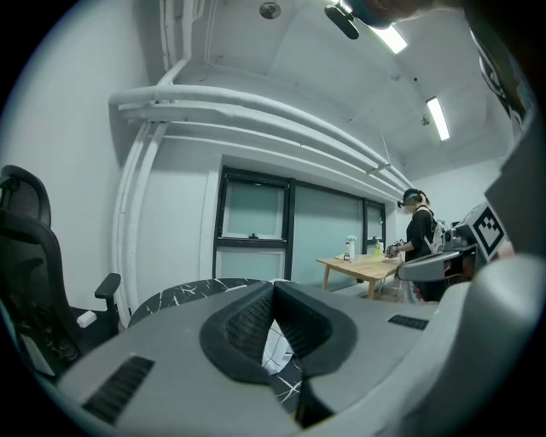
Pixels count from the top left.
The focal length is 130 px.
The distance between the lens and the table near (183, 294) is 0.49 m.
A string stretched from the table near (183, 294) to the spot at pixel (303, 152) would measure 1.69 m.
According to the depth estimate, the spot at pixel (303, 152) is 1.44 m from the camera.
